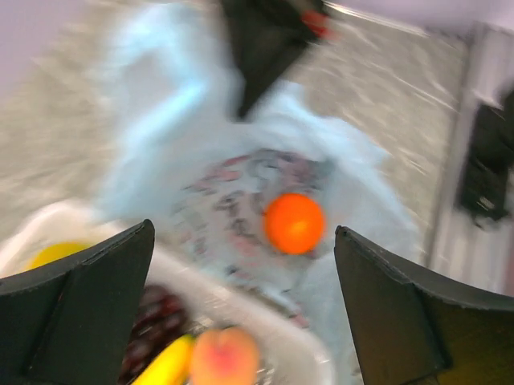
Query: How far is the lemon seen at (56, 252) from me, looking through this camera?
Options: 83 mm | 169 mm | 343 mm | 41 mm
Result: 343 mm
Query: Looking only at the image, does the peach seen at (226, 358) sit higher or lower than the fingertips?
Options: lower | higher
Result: lower
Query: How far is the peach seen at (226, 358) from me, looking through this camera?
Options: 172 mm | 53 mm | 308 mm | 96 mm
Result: 308 mm
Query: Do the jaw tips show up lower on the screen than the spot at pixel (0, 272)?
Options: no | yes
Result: no
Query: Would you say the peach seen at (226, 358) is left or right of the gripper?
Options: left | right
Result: left
